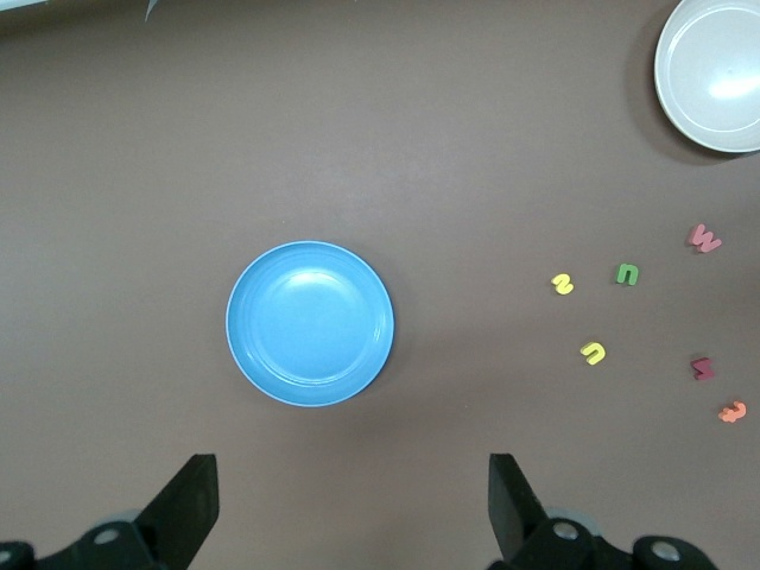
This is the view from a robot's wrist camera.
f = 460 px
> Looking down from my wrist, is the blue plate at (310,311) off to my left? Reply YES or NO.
YES.
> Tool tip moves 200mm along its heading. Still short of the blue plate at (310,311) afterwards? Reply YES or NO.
YES.
